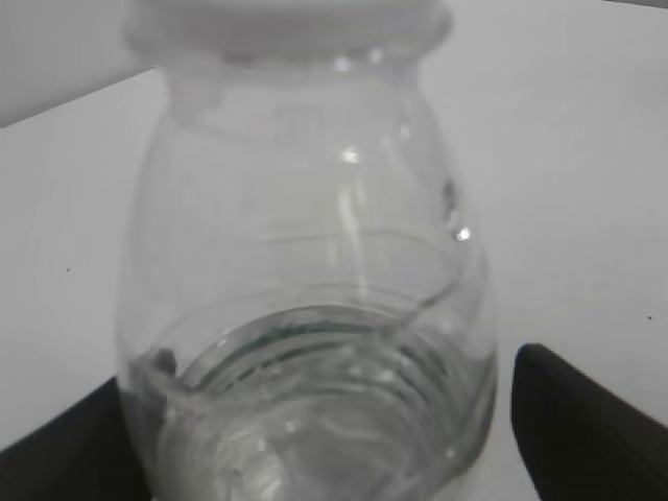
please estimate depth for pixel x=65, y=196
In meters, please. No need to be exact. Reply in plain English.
Pixel x=65, y=196 has a depth from the camera of 0.30 m.
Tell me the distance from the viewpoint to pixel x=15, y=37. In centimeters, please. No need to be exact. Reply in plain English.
From the viewpoint of this photo, pixel x=15, y=37 is 38 cm away.
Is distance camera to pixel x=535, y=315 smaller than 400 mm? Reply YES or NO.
YES.
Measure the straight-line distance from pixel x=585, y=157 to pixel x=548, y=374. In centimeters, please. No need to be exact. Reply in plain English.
The distance from pixel x=585, y=157 to pixel x=548, y=374 is 25 cm.
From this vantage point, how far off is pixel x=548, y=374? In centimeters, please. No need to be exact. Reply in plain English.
From the viewpoint of this photo, pixel x=548, y=374 is 10 cm away.
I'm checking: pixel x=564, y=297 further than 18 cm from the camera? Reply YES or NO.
YES.
